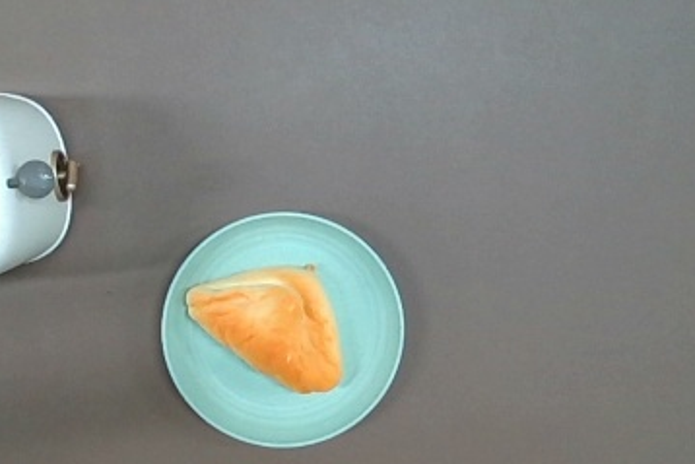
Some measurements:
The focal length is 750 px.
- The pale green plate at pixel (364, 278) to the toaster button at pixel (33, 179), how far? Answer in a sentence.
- It's about 278 mm.
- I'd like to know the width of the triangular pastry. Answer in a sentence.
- It measures about 95 mm.
